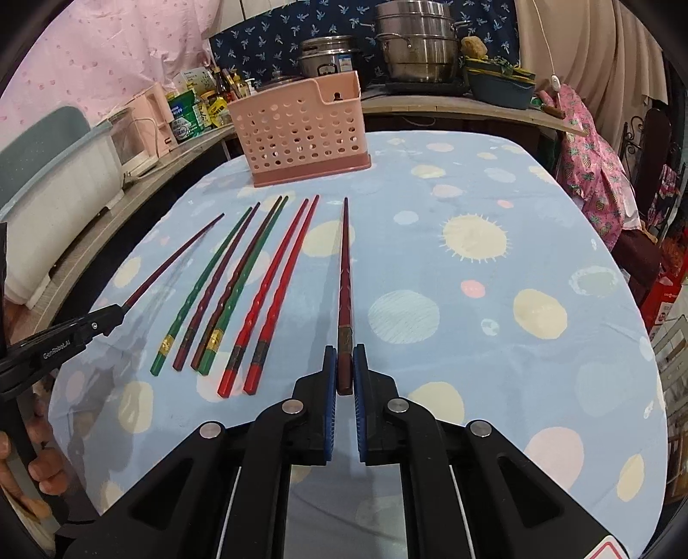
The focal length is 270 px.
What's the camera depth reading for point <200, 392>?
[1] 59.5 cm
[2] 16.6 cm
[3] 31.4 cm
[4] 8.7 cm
[2] 16.6 cm
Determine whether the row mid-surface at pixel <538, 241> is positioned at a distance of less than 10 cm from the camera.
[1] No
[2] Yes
[1] No
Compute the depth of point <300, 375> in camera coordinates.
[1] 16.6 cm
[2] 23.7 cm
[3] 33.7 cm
[1] 16.6 cm
